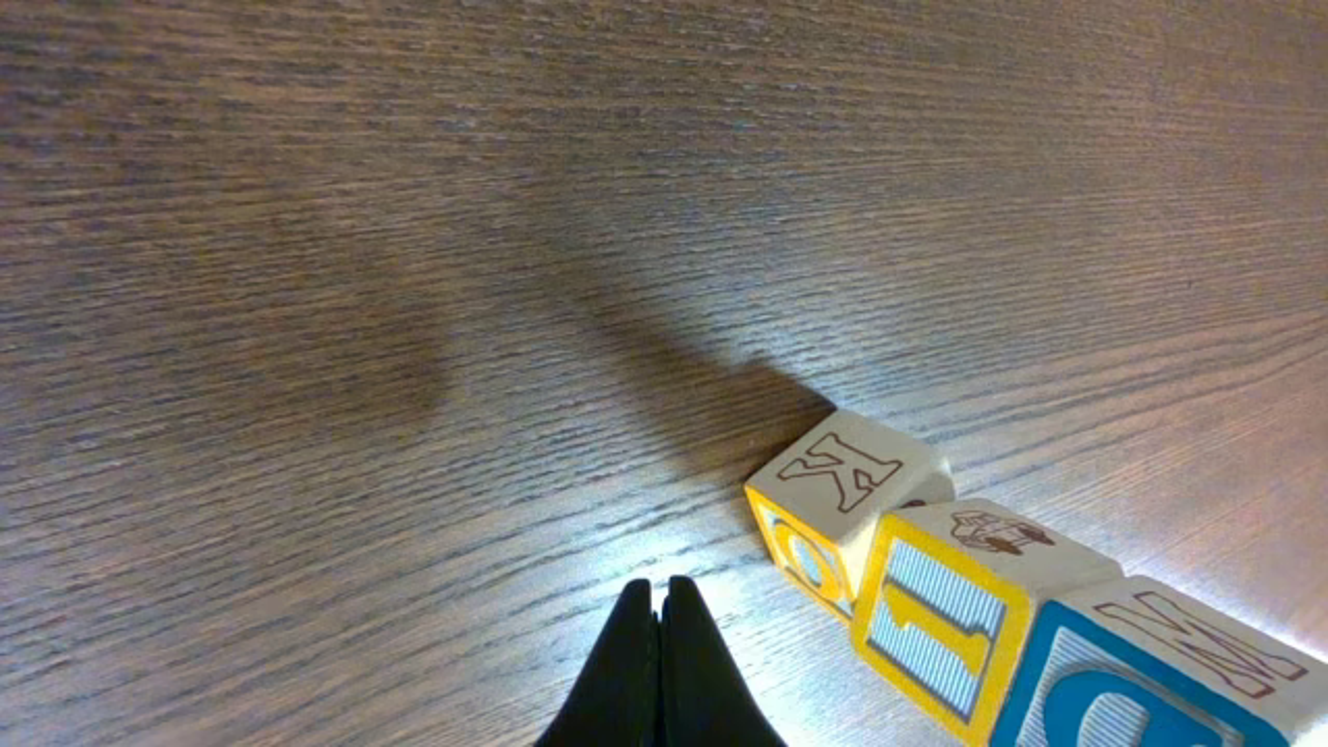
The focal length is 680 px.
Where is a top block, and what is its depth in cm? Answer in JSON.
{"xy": [855, 469], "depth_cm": 13.8}
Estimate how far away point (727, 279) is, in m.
0.131
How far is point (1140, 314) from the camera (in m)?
0.221
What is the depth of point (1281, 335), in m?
0.292
